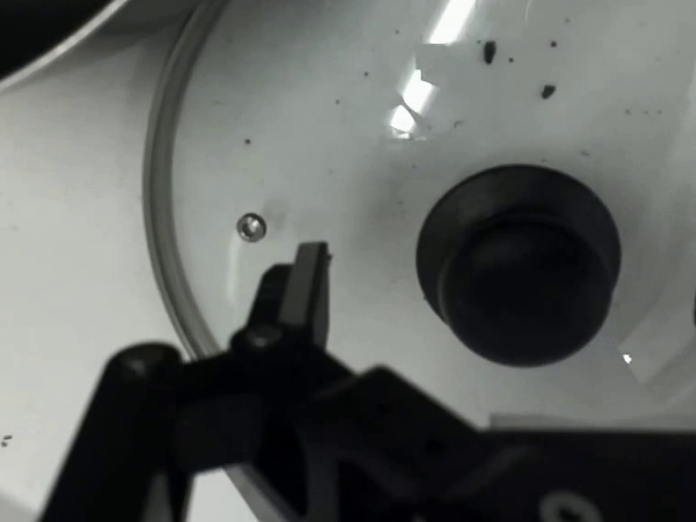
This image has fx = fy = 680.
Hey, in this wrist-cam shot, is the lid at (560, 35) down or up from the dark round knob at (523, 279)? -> up
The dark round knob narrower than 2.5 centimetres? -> No
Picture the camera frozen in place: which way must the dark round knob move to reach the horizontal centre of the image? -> left
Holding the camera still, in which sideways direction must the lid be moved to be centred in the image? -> left
